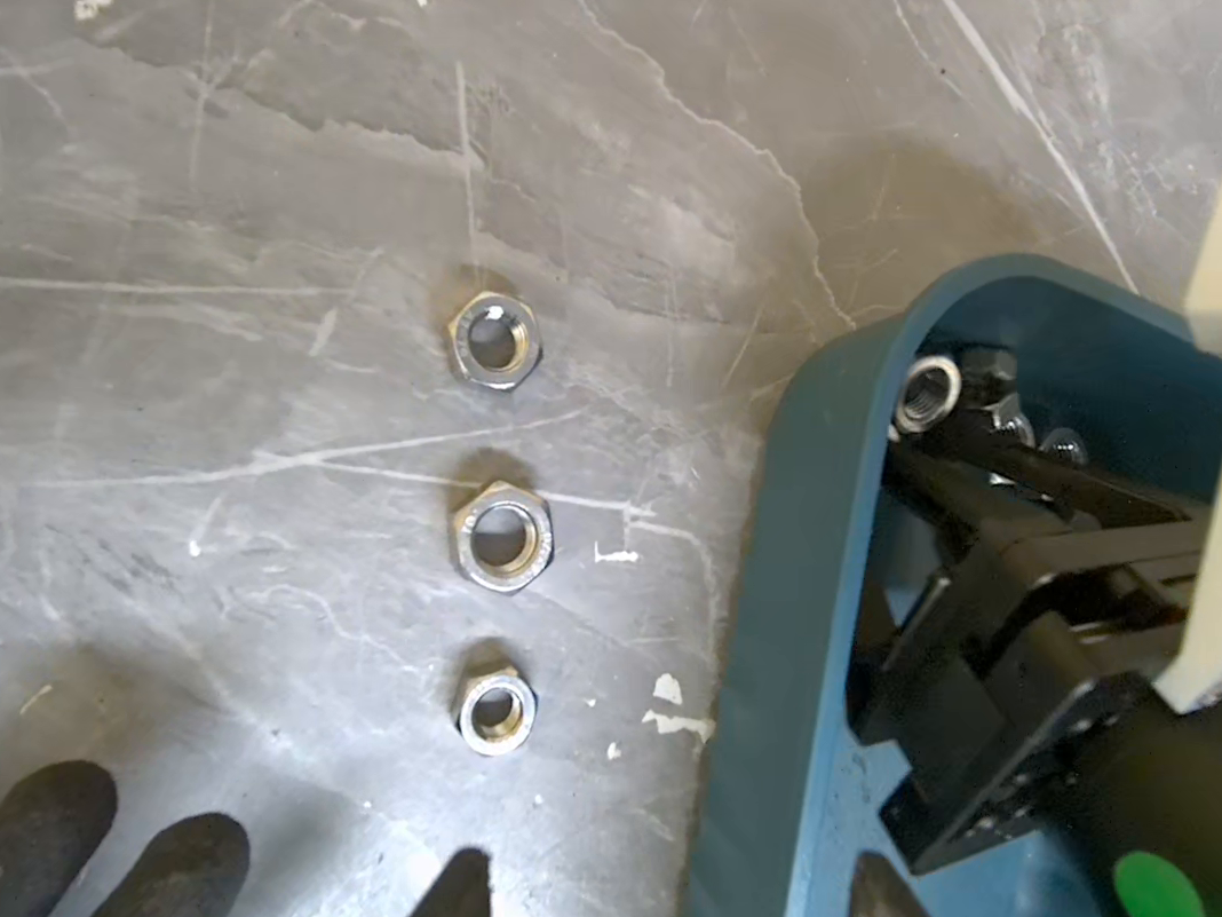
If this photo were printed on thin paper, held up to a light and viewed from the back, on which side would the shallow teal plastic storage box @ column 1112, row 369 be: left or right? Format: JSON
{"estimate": "left"}
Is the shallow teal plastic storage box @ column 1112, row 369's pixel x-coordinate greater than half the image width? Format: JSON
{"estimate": "yes"}
